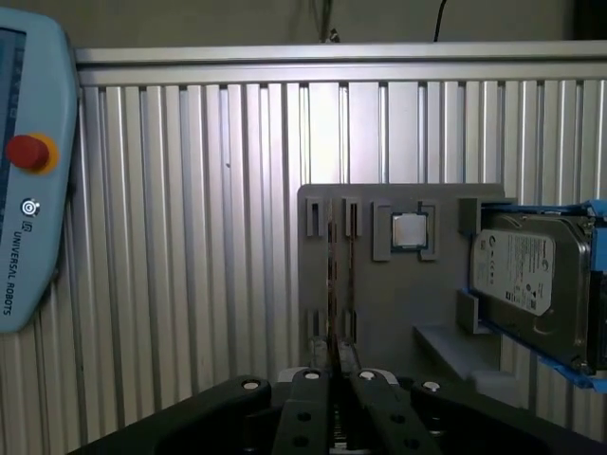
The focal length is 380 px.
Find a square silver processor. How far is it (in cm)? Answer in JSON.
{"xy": [410, 236], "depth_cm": 36.0}
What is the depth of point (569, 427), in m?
0.40
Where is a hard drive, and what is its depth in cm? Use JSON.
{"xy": [534, 282], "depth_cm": 27.4}
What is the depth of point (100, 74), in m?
0.36
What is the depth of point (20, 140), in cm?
31.6
